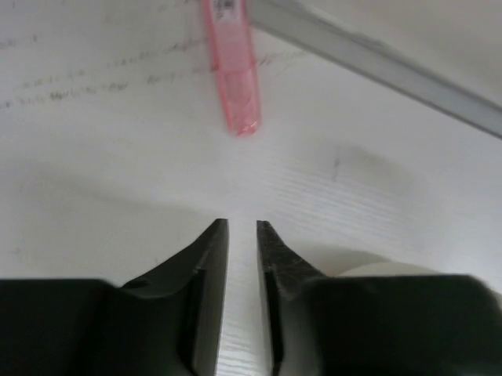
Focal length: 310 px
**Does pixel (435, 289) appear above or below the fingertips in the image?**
Below.

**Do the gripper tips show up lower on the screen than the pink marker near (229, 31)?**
Yes.

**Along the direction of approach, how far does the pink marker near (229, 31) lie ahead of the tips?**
11.7 centimeters.

